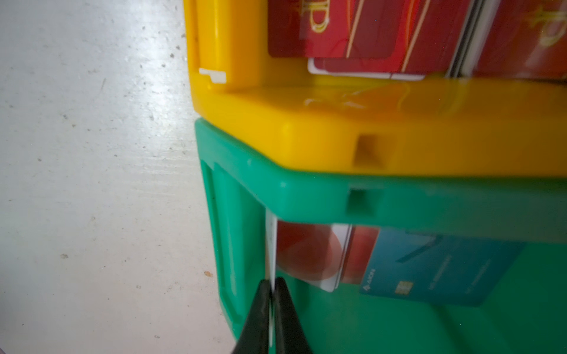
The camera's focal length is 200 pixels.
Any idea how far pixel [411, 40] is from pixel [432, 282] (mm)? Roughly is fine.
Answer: 126 millimetres.
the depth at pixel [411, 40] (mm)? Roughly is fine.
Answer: 84 millimetres.
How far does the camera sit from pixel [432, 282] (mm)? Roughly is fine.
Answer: 121 millimetres.
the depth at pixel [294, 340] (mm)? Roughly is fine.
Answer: 60 millimetres.
